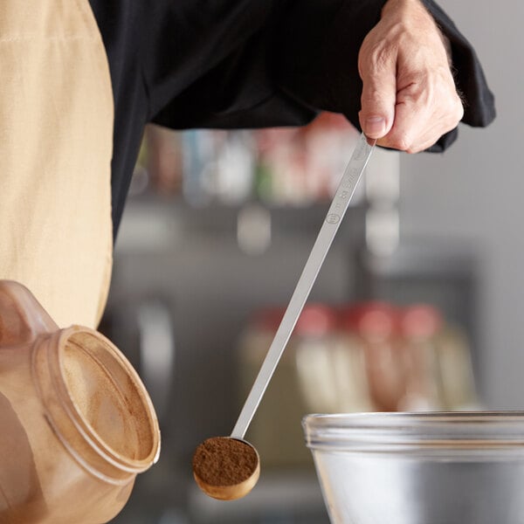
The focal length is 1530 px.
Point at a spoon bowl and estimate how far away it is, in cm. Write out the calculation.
Position in the image: (226, 467)
Edges: (193, 462), (259, 472)
Size in the image = √((259 − 193)² + (472 − 462)²) = 67 px
True size ≈ 4.6 cm
Depth = focal length × true size ÷ size in the image = 1530 × 4.6 ÷ 67 = 105.0 cm
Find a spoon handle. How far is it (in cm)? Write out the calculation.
Position in the image: (306, 280)
Edges: (236, 437), (367, 139)
Size in the image = √((367 − 236)² + (437 − 139)²) = 326 px
True size ≈ 24.5 cm
Depth = focal length × true size ÷ size in the image = 1530 × 24.5 ÷ 326 = 115.0 cm
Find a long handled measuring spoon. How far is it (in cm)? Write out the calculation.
Position in the image: (232, 451)
Edges: (211, 495), (366, 139)
Size in the image = √((366 − 211)² + (495 − 139)²) = 388 px
True size ≈ 27.1 cm
Depth = focal length × true size ÷ size in the image = 1530 × 27.1 ÷ 388 = 106.9 cm
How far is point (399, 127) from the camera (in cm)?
125.6
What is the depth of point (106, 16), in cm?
140.9
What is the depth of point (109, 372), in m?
0.984
